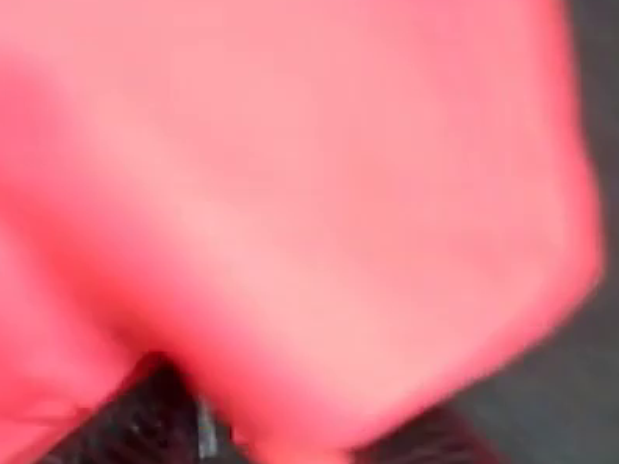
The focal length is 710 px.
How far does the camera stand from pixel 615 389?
144 mm

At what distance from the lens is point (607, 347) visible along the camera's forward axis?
0.462ft

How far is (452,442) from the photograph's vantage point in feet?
0.314

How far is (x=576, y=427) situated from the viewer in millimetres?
146

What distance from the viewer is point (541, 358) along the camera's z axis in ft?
0.462
